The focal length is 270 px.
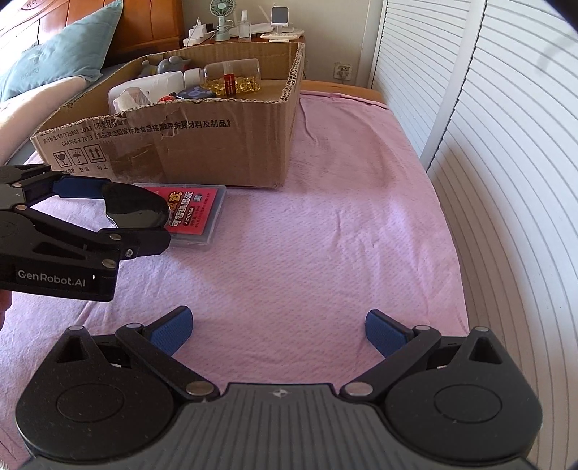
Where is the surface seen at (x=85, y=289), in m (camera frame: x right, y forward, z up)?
(-0.085, 0.095, -0.018)

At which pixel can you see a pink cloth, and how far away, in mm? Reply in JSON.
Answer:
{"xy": [343, 216], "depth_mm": 199}

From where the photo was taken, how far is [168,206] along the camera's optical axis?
17.3cm

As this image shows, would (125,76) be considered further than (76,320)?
Yes

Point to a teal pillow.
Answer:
[61, 58]

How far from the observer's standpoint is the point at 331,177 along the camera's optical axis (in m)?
0.23

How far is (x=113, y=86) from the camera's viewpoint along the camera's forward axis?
265 mm

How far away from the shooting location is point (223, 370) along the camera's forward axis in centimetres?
13.5

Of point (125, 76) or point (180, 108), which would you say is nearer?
point (180, 108)

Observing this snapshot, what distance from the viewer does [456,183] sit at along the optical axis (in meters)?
0.43

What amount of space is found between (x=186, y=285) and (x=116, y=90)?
264 millimetres

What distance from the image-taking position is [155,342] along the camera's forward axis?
92 millimetres

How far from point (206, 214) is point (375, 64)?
1.23 metres

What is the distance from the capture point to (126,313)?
15.1cm

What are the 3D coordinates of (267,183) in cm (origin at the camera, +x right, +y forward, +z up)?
(-0.9, 20.3, 4.9)

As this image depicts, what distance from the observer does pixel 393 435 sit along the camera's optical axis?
0.04 meters

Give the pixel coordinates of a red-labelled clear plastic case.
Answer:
(195,213)

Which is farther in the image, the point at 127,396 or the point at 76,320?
the point at 76,320

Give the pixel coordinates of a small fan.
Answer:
[221,14]

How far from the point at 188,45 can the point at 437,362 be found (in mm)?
1181

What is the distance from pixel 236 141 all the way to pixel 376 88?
3.729 ft

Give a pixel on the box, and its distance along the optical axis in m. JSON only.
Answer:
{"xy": [202, 144], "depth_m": 0.176}
